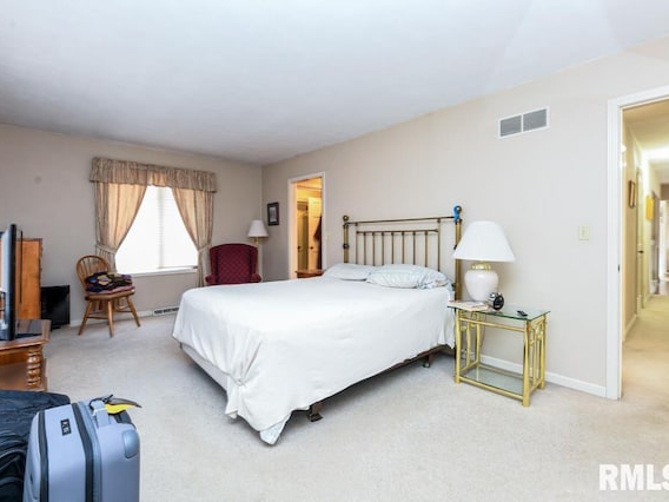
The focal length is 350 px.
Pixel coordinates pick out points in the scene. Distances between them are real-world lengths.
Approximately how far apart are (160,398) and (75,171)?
349cm

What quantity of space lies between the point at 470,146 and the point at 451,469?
8.53 ft

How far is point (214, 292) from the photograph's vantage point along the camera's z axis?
2.91 meters

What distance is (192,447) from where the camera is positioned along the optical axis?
1890mm

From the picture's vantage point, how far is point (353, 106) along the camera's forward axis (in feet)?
11.0

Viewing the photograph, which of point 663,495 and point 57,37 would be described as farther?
point 57,37

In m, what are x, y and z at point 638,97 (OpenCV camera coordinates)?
(2.02, -1.02, 2.30)

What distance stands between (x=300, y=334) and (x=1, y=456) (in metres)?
1.27

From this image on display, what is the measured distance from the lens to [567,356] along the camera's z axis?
2632 mm

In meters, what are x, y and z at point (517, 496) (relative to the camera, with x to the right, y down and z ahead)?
(0.80, 1.07, 1.52)

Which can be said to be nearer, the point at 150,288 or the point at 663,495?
the point at 663,495

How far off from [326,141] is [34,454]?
4.19 metres

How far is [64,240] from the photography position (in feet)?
14.2

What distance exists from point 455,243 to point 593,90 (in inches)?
60.2

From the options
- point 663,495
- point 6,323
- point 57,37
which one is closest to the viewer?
point 663,495

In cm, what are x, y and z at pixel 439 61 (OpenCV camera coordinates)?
(76, -136, 250)

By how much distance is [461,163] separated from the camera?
10.7 ft

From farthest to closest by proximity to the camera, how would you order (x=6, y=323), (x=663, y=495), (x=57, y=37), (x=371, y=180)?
(x=371, y=180) → (x=57, y=37) → (x=6, y=323) → (x=663, y=495)

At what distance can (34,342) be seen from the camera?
1.85 m

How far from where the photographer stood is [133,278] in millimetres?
4813

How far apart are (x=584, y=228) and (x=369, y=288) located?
1709 millimetres

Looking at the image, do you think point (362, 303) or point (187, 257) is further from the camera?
point (187, 257)

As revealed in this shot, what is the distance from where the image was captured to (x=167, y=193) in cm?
513
